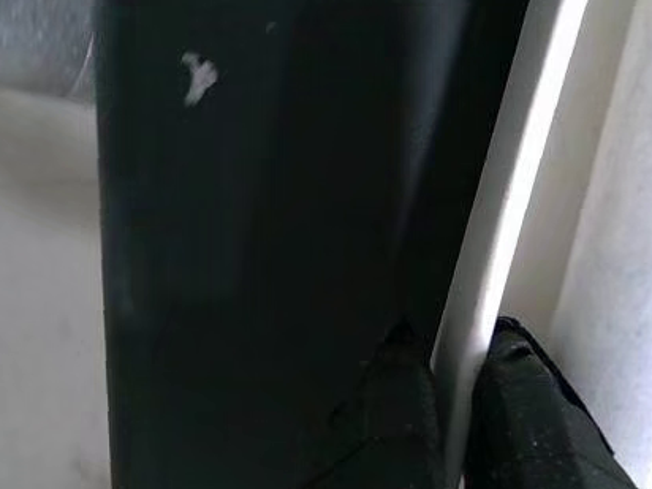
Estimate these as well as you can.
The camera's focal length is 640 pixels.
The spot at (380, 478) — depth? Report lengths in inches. 2.4 inches
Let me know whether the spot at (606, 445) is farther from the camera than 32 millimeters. Yes
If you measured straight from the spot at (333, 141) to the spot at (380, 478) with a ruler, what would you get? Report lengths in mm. 63 millimeters
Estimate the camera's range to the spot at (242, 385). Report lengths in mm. 121 millimeters
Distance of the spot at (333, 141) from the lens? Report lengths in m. 0.111 meters
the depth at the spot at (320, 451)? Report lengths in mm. 68 millimeters
